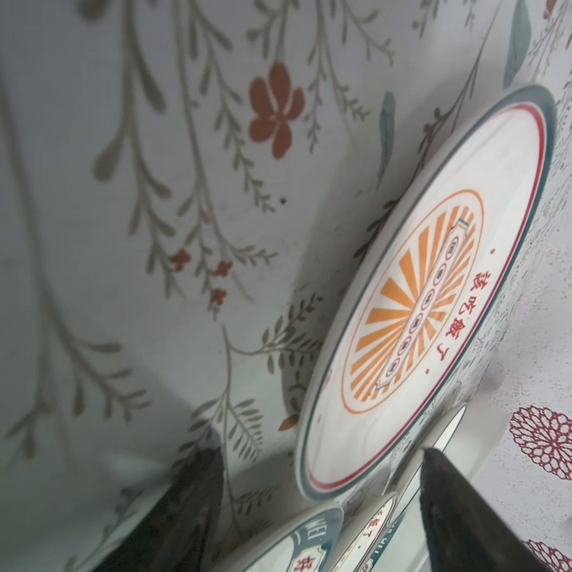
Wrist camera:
- forward gripper travel left to the thin-ringed plate @ x=440, y=259: 0.063 meters
- alignment offset from the gripper's centerline to the thin-ringed plate @ x=440, y=259: 0.049 meters to the right; 0.036 meters up
